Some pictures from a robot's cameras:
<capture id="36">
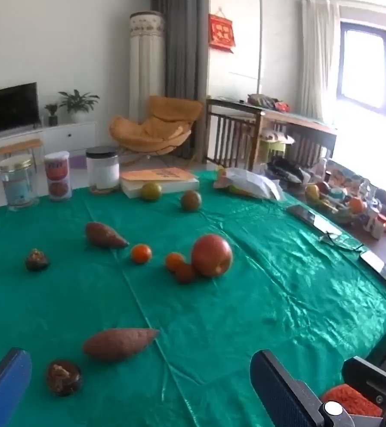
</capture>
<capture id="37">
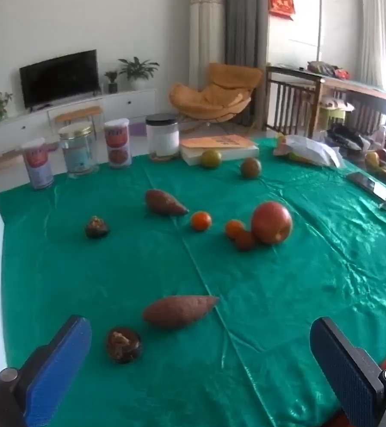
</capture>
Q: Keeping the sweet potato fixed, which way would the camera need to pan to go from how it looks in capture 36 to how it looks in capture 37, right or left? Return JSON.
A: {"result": "left"}
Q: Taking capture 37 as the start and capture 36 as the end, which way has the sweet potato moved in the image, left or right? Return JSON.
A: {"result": "left"}
